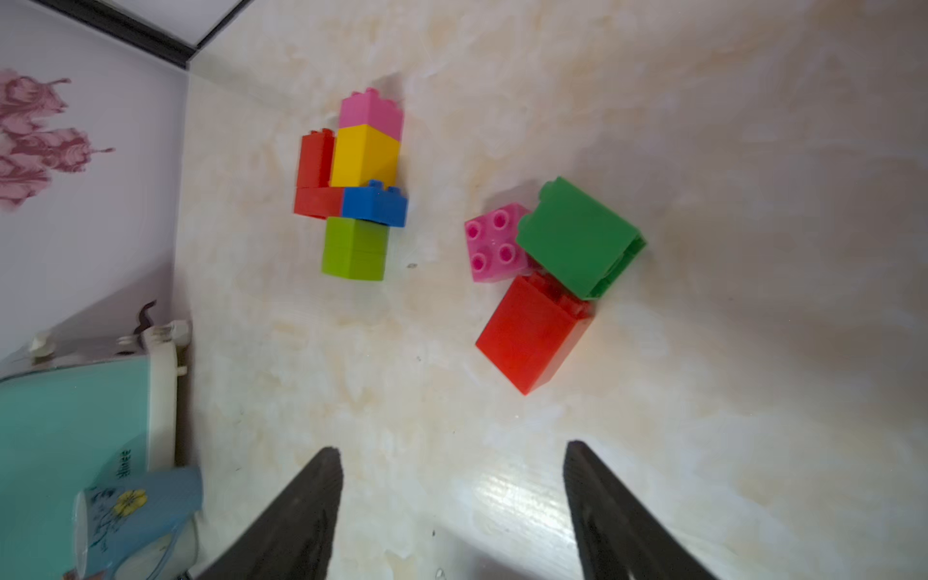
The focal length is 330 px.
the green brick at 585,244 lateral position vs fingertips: Right 51 mm.
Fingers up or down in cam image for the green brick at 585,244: Up.
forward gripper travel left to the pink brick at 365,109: 173 mm.
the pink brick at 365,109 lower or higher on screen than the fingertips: Higher.
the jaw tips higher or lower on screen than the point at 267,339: Lower.
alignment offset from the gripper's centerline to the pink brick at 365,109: Left 58 mm, up 85 mm.
